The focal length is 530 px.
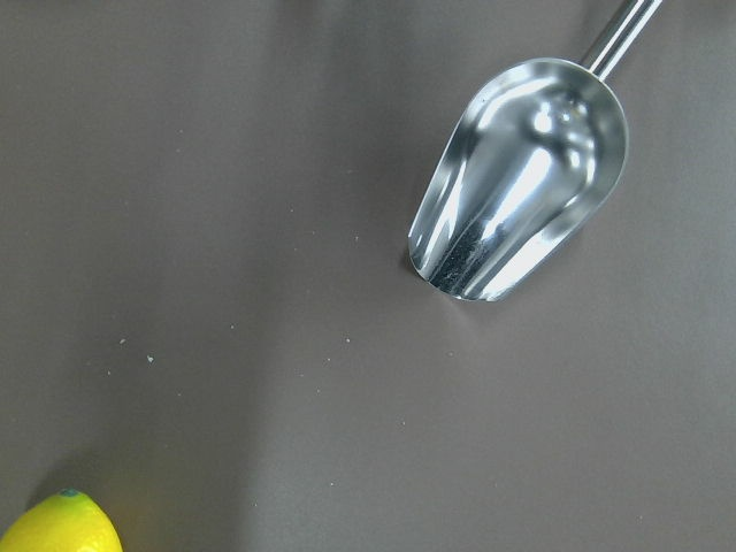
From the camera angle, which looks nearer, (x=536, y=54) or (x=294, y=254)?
(x=294, y=254)

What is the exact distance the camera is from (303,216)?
0.327m

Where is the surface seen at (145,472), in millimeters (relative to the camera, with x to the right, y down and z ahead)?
(-131, 116, 311)

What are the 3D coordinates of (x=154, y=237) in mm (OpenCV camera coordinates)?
(-129, -22, 319)

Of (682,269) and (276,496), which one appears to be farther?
(682,269)

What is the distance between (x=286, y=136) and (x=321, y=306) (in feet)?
0.353

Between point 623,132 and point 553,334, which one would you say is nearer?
point 623,132

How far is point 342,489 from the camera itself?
0.320 m

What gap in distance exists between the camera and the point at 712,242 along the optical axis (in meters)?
0.349

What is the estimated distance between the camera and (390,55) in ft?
1.109

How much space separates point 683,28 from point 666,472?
0.964ft

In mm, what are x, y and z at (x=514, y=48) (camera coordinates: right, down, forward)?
(94, -147, 346)

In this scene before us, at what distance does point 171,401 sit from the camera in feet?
1.032

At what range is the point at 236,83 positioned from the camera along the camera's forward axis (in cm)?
32.8

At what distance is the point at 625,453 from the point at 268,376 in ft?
0.752

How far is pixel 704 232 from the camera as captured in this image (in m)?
0.349

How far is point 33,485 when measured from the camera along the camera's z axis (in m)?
0.305

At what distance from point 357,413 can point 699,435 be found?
22.2cm

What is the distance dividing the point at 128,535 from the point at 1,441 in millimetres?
91

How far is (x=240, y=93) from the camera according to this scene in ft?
1.077

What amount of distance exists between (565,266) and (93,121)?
11.99 inches
